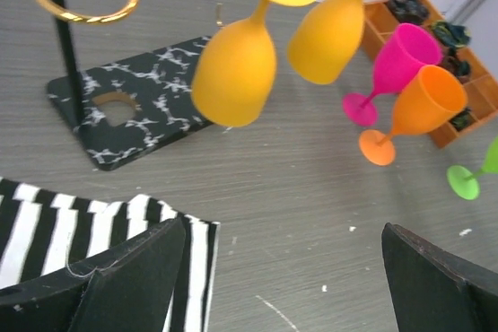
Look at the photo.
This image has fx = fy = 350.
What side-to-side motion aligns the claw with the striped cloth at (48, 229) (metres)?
About 0.258 metres to the left, I think.

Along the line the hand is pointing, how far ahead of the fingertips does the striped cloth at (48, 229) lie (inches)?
4.8 inches.

